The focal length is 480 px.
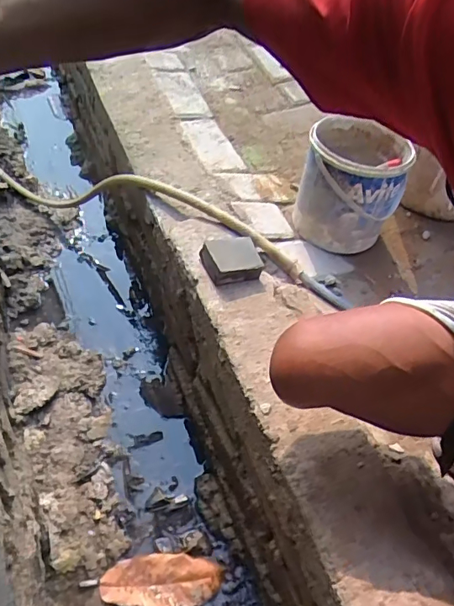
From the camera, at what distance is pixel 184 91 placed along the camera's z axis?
3.840 feet

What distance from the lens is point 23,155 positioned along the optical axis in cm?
146.4

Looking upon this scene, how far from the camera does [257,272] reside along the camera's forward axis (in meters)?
0.784

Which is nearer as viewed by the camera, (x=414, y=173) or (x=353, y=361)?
(x=353, y=361)

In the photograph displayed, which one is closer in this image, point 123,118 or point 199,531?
point 199,531

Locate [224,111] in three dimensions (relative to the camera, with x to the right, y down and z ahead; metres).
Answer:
(-0.005, -0.452, 1.138)

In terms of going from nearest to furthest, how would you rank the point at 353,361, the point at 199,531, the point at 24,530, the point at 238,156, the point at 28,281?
the point at 353,361
the point at 24,530
the point at 199,531
the point at 238,156
the point at 28,281

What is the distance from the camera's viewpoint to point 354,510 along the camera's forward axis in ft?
1.905

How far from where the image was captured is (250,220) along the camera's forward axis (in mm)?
894

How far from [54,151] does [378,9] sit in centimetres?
150.2

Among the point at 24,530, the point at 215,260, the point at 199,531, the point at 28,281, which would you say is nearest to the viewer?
the point at 24,530

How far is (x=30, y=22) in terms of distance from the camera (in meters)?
0.326

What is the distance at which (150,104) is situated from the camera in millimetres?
1109

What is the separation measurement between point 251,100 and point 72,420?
842 mm

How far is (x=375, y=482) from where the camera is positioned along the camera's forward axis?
0.610 meters

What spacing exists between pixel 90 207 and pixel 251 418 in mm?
901

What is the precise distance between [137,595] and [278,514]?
0.372m

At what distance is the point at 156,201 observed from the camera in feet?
2.984

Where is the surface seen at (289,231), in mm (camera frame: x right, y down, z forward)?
(119, -137, 917)

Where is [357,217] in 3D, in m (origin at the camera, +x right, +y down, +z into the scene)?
(0.225, -0.147, 0.830)

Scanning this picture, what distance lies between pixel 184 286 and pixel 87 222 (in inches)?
24.70

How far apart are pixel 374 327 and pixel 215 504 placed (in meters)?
0.553

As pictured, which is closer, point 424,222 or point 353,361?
point 353,361
